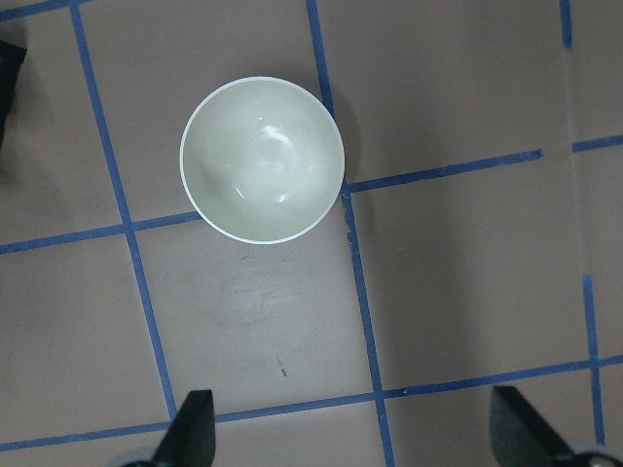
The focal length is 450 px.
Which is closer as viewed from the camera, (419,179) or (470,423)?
(419,179)

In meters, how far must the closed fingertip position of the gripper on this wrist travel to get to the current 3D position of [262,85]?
0.325

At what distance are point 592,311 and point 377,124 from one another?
0.310 metres

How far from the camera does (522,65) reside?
45.0cm

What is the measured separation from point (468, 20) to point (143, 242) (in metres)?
0.408

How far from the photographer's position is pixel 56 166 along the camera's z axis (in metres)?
0.485

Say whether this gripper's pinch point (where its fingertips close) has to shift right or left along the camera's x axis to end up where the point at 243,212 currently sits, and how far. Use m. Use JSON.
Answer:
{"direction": "left", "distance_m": 0.086}

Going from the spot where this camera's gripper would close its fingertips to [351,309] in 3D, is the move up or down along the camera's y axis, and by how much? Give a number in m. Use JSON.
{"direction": "down", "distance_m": 0.025}

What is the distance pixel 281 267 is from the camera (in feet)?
1.629

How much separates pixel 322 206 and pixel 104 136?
9.70 inches

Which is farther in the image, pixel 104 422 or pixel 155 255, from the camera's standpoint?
pixel 104 422

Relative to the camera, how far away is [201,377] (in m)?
0.520

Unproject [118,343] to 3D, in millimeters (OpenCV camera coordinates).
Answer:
(-224, 124, 517)

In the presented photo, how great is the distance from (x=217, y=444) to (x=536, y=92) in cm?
52.3

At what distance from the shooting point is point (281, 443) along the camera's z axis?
530 mm

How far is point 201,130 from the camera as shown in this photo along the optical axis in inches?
16.73

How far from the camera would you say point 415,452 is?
0.525m

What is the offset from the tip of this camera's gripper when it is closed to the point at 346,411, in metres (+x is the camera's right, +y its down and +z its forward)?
(0.024, 0.145, 0.360)

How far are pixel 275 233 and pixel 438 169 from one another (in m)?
0.181

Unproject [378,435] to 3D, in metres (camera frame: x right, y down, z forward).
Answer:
(0.074, 0.232, 0.524)

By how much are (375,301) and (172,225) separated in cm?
23.7

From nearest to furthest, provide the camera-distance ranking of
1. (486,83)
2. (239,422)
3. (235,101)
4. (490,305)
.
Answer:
1. (235,101)
2. (486,83)
3. (490,305)
4. (239,422)

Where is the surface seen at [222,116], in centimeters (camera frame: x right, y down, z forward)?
(-8.8, -11.4, 43.3)

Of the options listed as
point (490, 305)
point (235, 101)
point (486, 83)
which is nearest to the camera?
point (235, 101)

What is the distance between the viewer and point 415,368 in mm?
508

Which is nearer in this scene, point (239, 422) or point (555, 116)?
point (555, 116)

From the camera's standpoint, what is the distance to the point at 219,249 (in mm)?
496
